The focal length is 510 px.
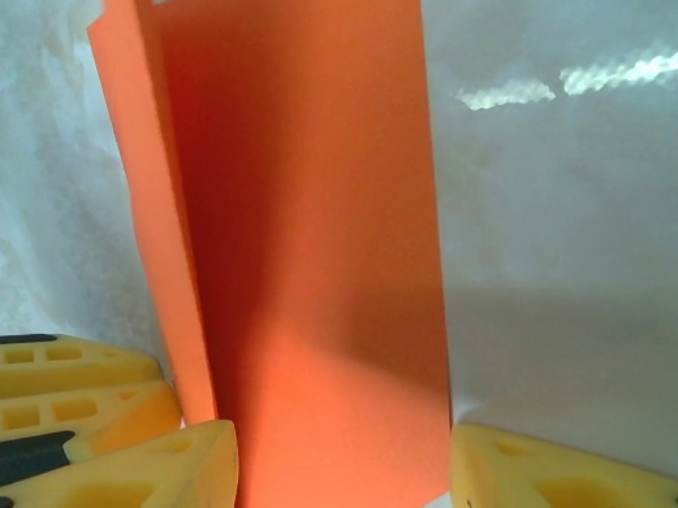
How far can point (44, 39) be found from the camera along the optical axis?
143mm

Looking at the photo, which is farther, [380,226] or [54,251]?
[54,251]

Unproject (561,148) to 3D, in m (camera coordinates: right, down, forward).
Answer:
(0.028, -0.013, 0.064)

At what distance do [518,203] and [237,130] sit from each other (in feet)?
0.191

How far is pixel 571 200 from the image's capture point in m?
0.065

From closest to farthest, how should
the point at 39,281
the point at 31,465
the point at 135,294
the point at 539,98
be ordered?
the point at 539,98
the point at 31,465
the point at 135,294
the point at 39,281

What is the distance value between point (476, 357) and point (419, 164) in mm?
32

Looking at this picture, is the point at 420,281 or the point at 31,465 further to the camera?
the point at 31,465

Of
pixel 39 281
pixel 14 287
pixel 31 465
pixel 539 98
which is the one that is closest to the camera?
pixel 539 98

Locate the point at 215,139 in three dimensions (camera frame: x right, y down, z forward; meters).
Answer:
(-0.026, -0.024, 0.107)

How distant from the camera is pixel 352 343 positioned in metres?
0.099

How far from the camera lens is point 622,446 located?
7.1 cm

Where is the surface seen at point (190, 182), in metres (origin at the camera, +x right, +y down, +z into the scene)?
(-0.034, -0.016, 0.118)

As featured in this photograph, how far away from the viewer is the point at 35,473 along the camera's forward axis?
109mm

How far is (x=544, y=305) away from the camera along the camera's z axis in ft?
0.236

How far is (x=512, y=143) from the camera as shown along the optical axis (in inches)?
2.66

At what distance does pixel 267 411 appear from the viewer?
0.126 m

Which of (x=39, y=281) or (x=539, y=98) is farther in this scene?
(x=39, y=281)

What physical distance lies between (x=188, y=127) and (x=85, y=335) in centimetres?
12.5

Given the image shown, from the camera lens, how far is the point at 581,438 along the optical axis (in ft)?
0.245

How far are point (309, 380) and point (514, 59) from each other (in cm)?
7.6

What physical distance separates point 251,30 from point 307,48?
0.54 inches

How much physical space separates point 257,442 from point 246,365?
23mm
